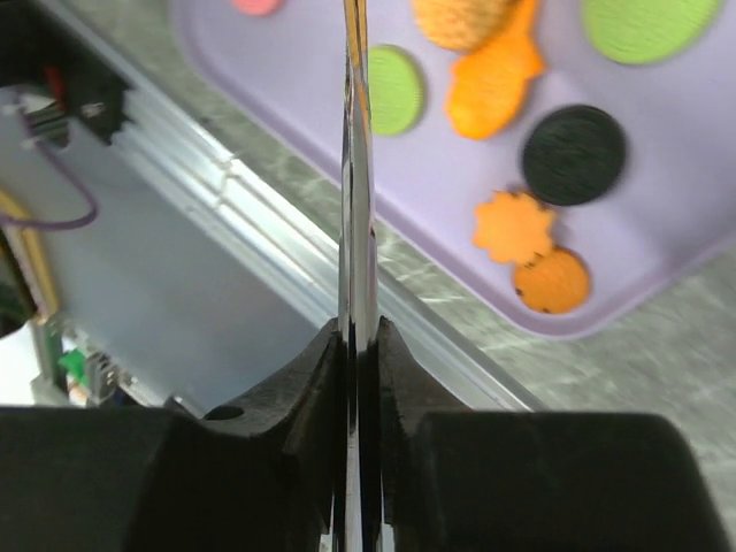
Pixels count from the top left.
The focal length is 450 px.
The camera is separated from the black disc at (x=574, y=153) by 0.200 m.
The camera is separated from the point at (x=603, y=491) by 0.030 m.
The black disc at (x=574, y=153) and the point at (x=265, y=45) sit about 0.182 m from each other.
From the lens, the point at (x=211, y=137) is about 0.327 m away.
Weighing the point at (x=293, y=470) against the point at (x=498, y=152) for camera distance, the nearer is the point at (x=293, y=470).
